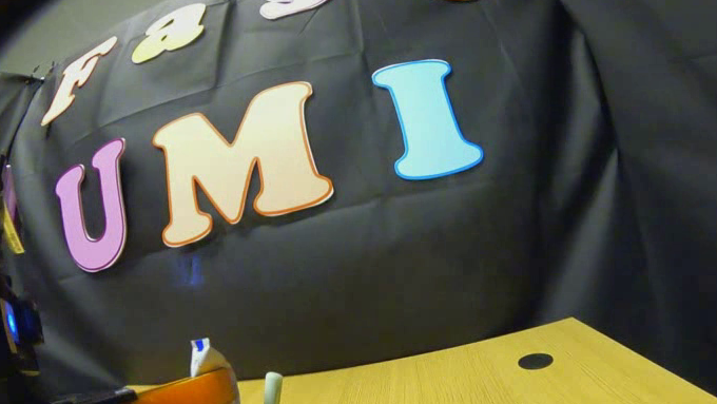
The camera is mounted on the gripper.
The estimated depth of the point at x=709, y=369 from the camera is twenty-nine centimetres.
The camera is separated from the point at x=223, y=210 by sixty-six centimetres.
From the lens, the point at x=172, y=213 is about sixty-six centimetres away.
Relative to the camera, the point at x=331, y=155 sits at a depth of sixty-six centimetres.
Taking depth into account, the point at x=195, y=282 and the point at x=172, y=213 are seventeen centimetres apart.
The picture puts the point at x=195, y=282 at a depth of sixty-four centimetres.
